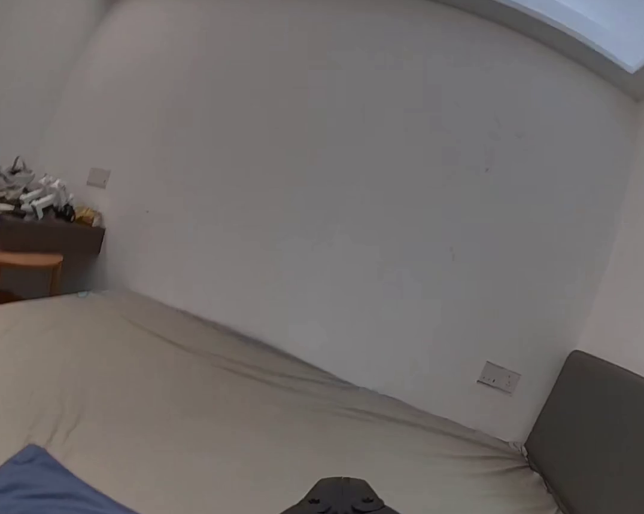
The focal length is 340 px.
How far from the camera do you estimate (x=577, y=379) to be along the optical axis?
3.264ft

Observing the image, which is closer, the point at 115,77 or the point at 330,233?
the point at 330,233

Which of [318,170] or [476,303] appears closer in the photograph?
[476,303]

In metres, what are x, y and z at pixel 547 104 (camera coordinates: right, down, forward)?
(0.986, -0.766, 1.258)

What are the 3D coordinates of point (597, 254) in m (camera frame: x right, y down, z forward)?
(1.186, -0.085, 1.168)

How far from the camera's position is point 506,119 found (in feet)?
4.23

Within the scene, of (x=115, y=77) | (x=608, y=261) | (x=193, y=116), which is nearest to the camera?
(x=608, y=261)

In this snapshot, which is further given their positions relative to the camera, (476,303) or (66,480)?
(476,303)

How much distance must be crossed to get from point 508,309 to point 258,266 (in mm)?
1051

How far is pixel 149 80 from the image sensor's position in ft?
5.27

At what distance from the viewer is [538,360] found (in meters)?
1.19

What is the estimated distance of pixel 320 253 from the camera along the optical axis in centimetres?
138.2

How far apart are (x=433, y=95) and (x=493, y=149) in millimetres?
342

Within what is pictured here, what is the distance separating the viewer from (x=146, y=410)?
659 millimetres

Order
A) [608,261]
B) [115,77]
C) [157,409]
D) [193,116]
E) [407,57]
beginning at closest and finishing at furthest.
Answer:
[157,409] → [608,261] → [407,57] → [193,116] → [115,77]

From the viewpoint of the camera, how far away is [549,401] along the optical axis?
1106mm

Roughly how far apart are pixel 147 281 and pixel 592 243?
80.69 inches

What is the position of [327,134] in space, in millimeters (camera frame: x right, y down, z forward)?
(16, -528, 1411)

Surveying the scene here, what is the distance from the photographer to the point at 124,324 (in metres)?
1.09

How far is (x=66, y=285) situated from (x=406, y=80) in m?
2.06

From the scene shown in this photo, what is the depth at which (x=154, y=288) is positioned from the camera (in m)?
1.52

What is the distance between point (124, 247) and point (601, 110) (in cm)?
242.9

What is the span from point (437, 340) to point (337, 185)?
75.0 centimetres
